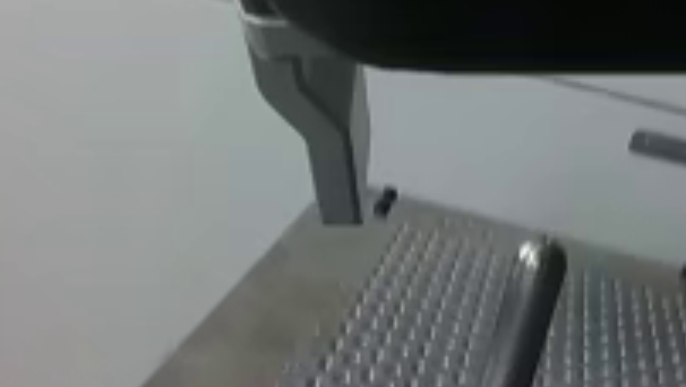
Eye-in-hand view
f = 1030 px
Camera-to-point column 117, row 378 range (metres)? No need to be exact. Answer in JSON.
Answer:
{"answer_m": 1.4}
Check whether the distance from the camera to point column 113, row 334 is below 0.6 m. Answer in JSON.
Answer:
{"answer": false}
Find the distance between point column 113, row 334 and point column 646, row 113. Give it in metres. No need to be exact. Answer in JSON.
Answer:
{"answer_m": 0.7}
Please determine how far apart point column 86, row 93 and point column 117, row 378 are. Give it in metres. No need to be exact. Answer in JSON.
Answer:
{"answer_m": 0.4}
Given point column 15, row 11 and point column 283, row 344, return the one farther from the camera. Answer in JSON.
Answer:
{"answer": "point column 15, row 11"}
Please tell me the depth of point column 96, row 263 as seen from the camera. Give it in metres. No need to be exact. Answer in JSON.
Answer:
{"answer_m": 1.3}
